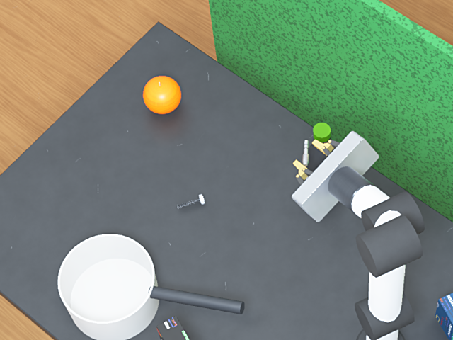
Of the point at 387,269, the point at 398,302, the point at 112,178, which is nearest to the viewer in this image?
the point at 387,269

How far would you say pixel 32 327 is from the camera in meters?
3.152

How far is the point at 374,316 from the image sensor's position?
199.1 centimetres

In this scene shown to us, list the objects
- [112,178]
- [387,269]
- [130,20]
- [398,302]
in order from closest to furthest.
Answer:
[387,269] < [398,302] < [112,178] < [130,20]

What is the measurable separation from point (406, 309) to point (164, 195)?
57.7 cm

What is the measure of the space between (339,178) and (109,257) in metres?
0.533

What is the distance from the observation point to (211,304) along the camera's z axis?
2133mm

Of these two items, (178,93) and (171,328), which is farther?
(178,93)

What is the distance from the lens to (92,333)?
221.6cm

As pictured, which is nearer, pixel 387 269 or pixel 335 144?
pixel 387 269

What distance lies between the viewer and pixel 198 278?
228.2cm

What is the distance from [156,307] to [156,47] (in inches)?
22.42

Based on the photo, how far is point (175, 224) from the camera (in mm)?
2339

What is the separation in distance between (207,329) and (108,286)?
0.661 feet

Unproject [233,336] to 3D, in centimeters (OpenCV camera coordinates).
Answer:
(1.3, 29.6, 222.3)

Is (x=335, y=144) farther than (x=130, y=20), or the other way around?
(x=130, y=20)

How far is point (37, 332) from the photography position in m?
3.144

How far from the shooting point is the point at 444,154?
8.137 ft

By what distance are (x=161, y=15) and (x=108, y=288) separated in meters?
1.462

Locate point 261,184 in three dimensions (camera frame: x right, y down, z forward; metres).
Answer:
(0.066, 0.027, 2.367)

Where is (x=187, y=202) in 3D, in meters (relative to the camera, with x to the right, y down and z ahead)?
(-0.073, 0.062, 2.345)

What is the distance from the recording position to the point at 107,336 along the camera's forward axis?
220.8 centimetres

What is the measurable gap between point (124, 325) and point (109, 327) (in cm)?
2.6
